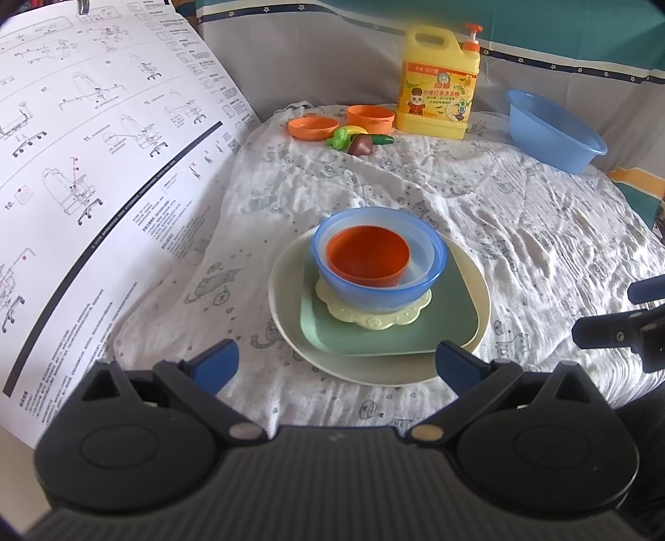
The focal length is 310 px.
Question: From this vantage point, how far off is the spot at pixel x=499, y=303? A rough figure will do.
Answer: 263 millimeters.

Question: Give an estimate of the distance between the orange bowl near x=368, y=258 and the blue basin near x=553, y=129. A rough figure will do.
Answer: 505 millimeters.

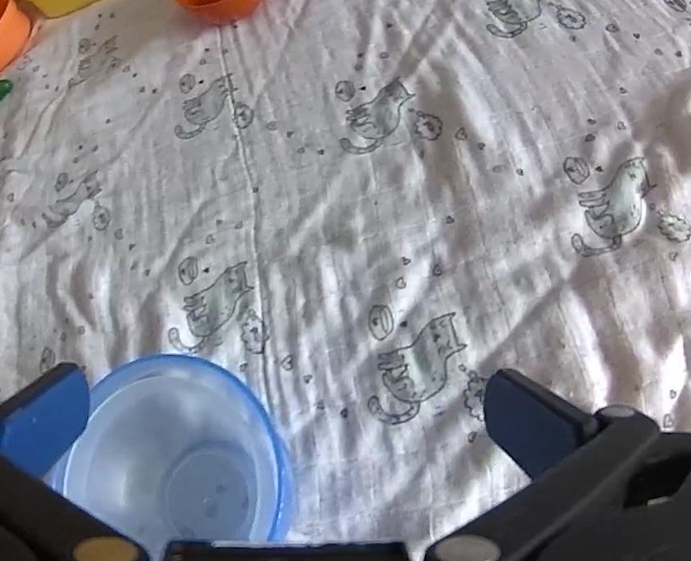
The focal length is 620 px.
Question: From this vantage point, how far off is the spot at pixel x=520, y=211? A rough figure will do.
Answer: 254 millimeters.

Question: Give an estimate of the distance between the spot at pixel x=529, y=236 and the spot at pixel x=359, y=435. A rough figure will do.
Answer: 106 millimeters.

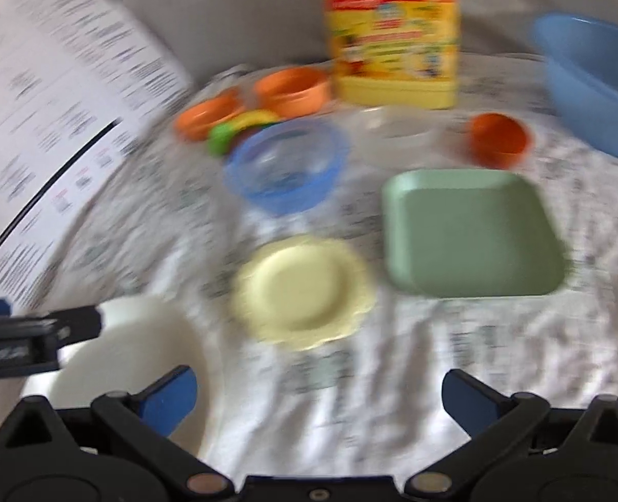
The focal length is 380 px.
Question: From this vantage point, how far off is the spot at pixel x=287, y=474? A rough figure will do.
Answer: 195 millimeters.

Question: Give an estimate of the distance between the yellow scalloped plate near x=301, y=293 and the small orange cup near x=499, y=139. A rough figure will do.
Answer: 256 millimeters.

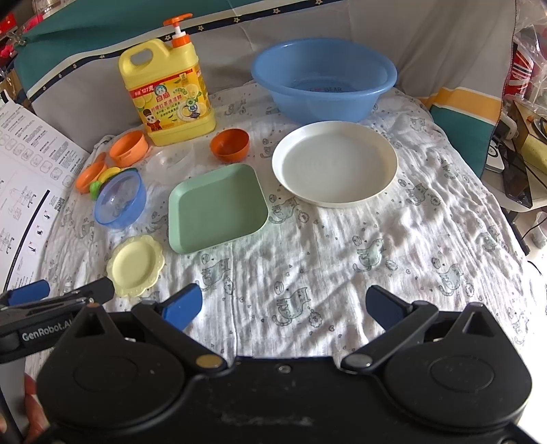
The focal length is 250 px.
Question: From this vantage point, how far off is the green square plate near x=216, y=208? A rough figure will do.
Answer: 357 millimeters.

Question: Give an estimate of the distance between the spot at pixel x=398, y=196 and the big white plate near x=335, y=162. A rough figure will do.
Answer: 110 millimeters.

